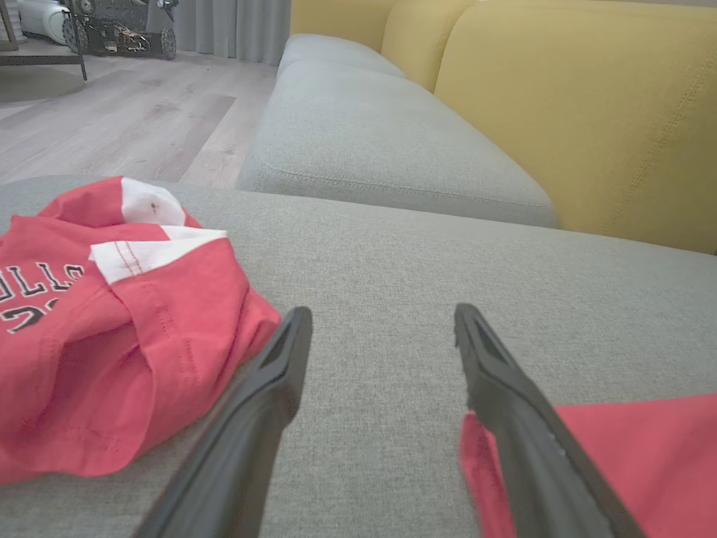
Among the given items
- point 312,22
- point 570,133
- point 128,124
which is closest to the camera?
point 570,133

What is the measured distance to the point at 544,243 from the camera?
1.273 feet

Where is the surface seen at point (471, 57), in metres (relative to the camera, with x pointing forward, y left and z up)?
(1.167, -0.363, 0.677)

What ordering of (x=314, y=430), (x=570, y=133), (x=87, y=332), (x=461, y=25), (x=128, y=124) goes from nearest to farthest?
(x=87, y=332) → (x=314, y=430) → (x=570, y=133) → (x=461, y=25) → (x=128, y=124)

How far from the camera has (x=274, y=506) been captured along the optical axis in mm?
144

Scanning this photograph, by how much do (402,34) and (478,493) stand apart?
2.280m

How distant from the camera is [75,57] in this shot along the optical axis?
1.897 meters

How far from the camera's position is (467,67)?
46.92 inches

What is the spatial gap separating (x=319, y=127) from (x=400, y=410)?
580mm

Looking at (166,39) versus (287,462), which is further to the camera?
(166,39)

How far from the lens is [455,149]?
2.250 ft

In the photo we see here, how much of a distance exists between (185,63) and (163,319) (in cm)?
316.6

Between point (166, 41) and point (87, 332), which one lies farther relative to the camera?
point (166, 41)

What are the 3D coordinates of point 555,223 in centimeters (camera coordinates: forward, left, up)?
(67.0, -37.3, 8.6)

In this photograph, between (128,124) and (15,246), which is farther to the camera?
(128,124)

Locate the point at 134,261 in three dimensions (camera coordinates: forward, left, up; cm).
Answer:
(20.1, 12.0, 0.4)

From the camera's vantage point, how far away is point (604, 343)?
0.252m

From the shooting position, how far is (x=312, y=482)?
0.510ft

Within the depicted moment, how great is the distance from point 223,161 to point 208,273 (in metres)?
1.310

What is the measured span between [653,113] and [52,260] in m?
0.738

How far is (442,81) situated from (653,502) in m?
1.496

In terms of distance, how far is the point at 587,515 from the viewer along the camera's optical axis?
49 mm

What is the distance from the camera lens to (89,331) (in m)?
0.155
